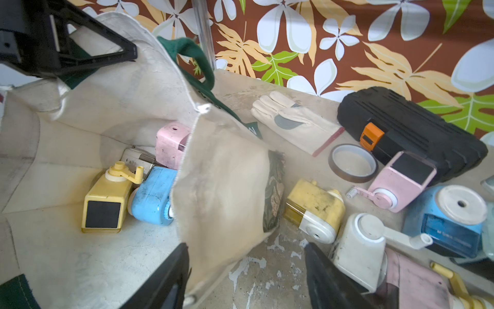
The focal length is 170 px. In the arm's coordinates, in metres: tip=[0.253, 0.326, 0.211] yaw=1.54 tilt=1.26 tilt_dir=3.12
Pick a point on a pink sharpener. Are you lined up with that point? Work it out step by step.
Pink sharpener: at (172, 135)
Where the gripper would land if lowered vertically: (254, 306)
Offset right in the picture: about -0.131 m
Offset up in the picture: about 0.196 m
Picture right, in the arm's axes = (cos(yaw), sin(yaw)) = (cos(1.54), sin(1.54)) = (0.031, 1.000)
Picture up, in the arm's axes = (-sin(yaw), cos(yaw)) = (-1.000, 0.031)
Move = offset right * picture right + offset up * picture up = -0.131 * (0.031, 1.000) + 0.196 * (-1.000, 0.031) = (-0.200, -0.125) m
New position = tip + move = (0.253, 0.326) + (-0.200, -0.125) = (0.053, 0.201) m
Distance to move = sqrt((-0.200)^2 + (-0.125)^2) = 0.236 m
Lined up (within 0.02 m)? 0.236 >= 0.02, so no
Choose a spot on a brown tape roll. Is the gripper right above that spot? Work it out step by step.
Brown tape roll: at (352, 162)
Where the gripper would land if lowered vertically: (254, 306)
Offset right in the picture: about 0.220 m
Offset up in the picture: about 0.225 m
Picture right, in the arm's axes = (cos(yaw), sin(yaw)) = (cos(1.54), sin(1.54)) = (0.031, 1.000)
Picture up, in the arm's axes = (-sin(yaw), cos(yaw)) = (-1.000, 0.031)
Move = offset right * picture right + offset up * picture up = 0.220 * (0.031, 1.000) + 0.225 * (-1.000, 0.031) = (-0.218, 0.227) m
New position = tip + move = (0.253, 0.326) + (-0.218, 0.227) = (0.035, 0.553) m
Distance to move = sqrt((-0.218)^2 + 0.227^2) = 0.315 m
Lined up (within 0.02 m)? 0.315 >= 0.02, so no
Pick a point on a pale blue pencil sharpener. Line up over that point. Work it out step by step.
Pale blue pencil sharpener: at (148, 205)
Where the gripper would land if lowered vertically: (254, 306)
Offset right in the picture: about -0.157 m
Offset up in the picture: about 0.103 m
Picture right, in the arm's axes = (cos(yaw), sin(yaw)) = (cos(1.54), sin(1.54)) = (0.031, 1.000)
Picture up, in the arm's axes = (-sin(yaw), cos(yaw)) = (-1.000, 0.031)
Move = offset right * picture right + offset up * picture up = -0.157 * (0.031, 1.000) + 0.103 * (-1.000, 0.031) = (-0.108, -0.154) m
New position = tip + move = (0.253, 0.326) + (-0.108, -0.154) = (0.145, 0.172) m
Distance to move = sqrt((-0.108)^2 + (-0.154)^2) = 0.188 m
Lined up already (within 0.02 m)? 0.188 >= 0.02, so no
